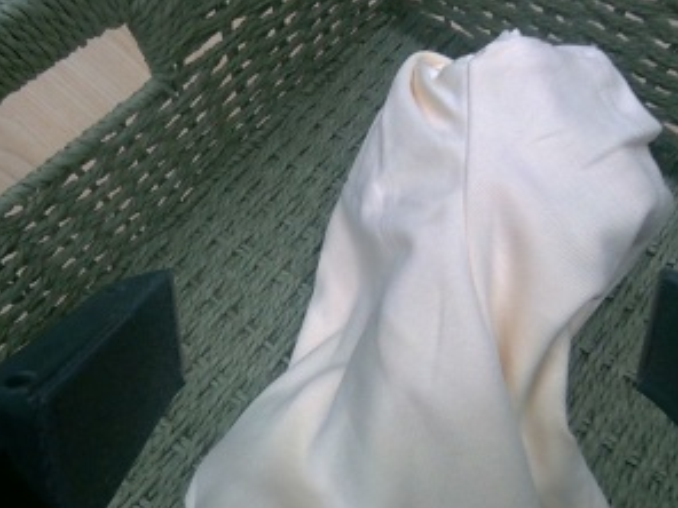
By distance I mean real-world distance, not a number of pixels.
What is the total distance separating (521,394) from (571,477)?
24 millimetres

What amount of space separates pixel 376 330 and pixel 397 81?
9.1 cm

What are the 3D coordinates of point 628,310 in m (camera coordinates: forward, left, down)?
(0.193, -0.117, 0.023)

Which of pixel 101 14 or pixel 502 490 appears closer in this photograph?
pixel 502 490

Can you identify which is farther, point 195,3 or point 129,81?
point 129,81

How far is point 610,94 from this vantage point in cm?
15.8

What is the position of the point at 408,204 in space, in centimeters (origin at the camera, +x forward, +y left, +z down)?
(14.6, -2.1, -1.5)

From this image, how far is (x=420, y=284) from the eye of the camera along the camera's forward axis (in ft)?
0.420

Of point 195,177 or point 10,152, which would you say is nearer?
point 195,177

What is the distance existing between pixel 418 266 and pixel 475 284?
16 mm

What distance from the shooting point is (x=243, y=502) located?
0.125 m

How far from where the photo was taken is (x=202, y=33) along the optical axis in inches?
7.19

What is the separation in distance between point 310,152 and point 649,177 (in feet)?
0.487

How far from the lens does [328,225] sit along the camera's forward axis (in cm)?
22.3

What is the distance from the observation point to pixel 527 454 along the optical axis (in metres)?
0.117

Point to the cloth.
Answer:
(477, 323)

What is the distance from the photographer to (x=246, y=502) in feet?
0.410

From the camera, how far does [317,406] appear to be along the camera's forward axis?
145mm
